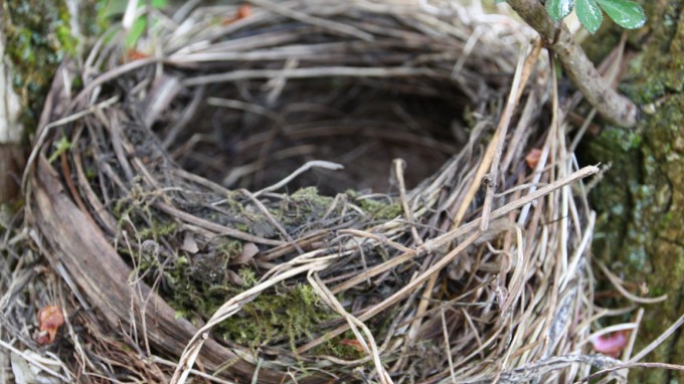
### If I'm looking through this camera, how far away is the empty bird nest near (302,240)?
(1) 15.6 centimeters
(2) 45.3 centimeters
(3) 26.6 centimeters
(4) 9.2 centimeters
(3) 26.6 centimeters

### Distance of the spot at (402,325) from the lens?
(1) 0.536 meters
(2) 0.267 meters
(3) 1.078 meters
(2) 0.267 meters

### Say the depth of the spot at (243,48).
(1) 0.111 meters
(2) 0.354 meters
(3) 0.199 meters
(2) 0.354 meters

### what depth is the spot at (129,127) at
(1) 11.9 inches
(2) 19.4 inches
(1) 11.9 inches

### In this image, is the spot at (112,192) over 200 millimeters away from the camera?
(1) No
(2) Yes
(2) Yes

